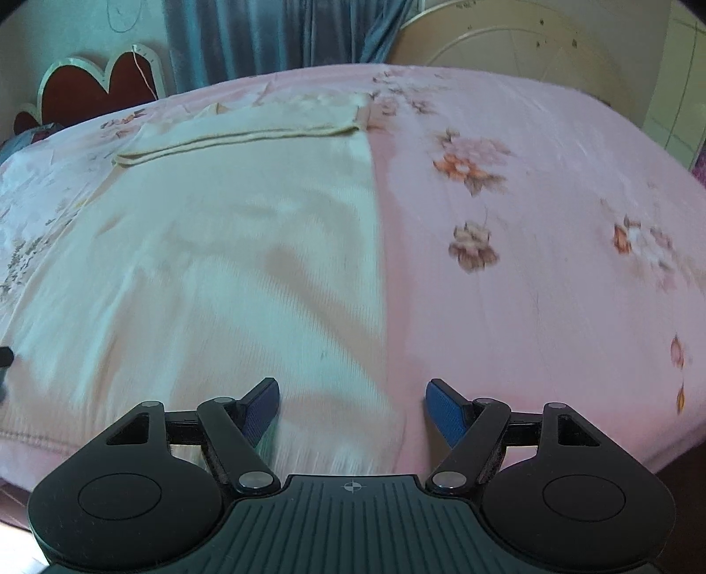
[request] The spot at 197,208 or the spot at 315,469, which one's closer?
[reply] the spot at 315,469
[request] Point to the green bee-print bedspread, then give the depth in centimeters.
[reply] not visible
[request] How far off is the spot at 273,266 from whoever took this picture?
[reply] 22.2 cm
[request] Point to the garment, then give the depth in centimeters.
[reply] 220,264, 22.5 cm
